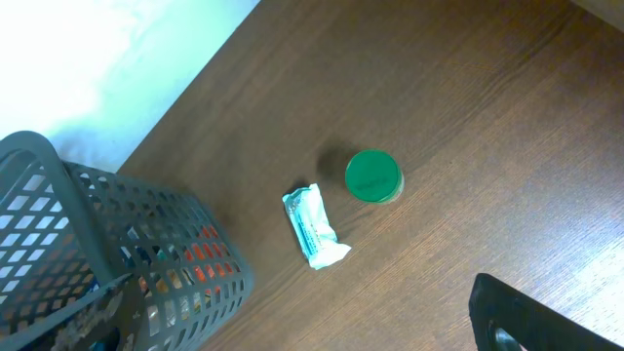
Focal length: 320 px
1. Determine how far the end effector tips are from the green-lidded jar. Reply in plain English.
The green-lidded jar is located 0.306m from the end effector's fingertips.
